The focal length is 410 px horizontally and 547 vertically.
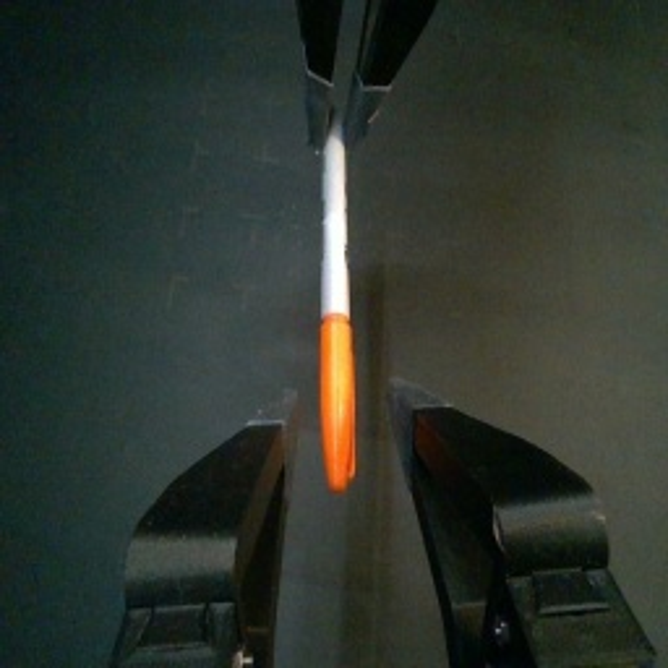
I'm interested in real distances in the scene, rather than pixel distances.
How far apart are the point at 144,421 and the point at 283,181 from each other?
0.171 metres

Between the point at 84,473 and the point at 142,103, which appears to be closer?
the point at 84,473

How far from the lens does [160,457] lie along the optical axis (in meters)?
0.273

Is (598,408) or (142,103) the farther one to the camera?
(142,103)

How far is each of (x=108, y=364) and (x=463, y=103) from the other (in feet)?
1.060

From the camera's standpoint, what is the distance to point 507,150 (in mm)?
335

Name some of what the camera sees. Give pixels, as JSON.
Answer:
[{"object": "orange cap", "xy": [335, 405]}]

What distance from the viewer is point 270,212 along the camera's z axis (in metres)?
0.320

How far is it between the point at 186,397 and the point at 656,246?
14.26 inches

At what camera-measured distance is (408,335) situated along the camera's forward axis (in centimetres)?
29.4

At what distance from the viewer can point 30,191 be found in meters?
0.328

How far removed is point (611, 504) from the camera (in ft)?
0.864

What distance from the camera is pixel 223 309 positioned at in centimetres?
30.0

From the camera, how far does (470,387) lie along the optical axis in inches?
11.17

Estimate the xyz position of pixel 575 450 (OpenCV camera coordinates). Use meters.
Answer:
(0.163, 0.056, 0.273)

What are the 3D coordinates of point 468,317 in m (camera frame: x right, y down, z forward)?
(0.098, -0.012, 0.297)

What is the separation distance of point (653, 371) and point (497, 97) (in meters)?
0.203
